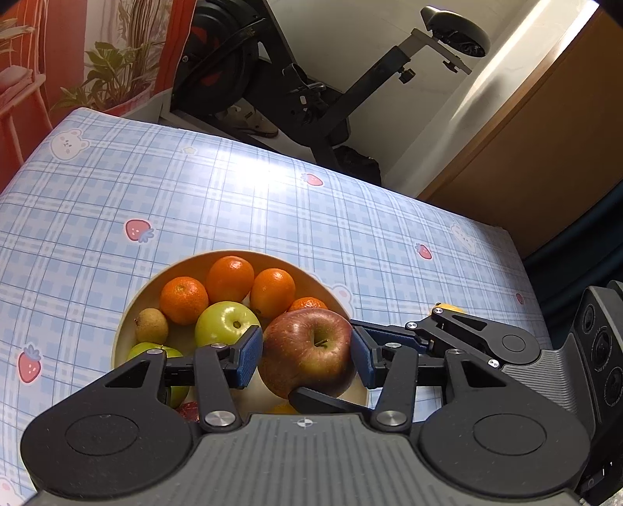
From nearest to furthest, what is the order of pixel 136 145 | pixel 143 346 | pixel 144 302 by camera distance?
pixel 143 346, pixel 144 302, pixel 136 145

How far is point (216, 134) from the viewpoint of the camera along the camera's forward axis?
3.192ft

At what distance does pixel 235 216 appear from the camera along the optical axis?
262 mm

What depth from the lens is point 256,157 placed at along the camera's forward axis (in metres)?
0.319

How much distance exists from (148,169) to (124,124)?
97 millimetres

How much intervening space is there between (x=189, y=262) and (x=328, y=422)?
17.1 centimetres

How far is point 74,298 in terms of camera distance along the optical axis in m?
0.158

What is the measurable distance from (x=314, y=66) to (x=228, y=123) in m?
0.417

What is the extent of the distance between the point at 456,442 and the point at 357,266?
26.4 centimetres

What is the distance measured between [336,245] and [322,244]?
1.6 cm

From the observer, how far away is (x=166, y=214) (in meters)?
0.230

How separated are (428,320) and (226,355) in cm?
15.0

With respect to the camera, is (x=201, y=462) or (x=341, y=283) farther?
(x=341, y=283)

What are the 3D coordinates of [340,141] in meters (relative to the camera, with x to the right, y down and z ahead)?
(0.112, -0.411, 0.938)

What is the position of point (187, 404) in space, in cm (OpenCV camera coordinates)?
(-7.3, 8.8, 15.2)

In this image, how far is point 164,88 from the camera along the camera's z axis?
2.511 feet

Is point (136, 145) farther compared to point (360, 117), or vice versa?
point (360, 117)

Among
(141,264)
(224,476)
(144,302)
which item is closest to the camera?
(224,476)

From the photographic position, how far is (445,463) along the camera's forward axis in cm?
4.1

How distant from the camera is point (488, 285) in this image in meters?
0.411

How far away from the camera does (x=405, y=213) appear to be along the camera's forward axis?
0.400 metres

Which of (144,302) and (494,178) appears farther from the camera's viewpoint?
(494,178)

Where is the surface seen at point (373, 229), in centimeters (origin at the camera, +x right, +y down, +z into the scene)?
(8.1, -3.8, 34.7)
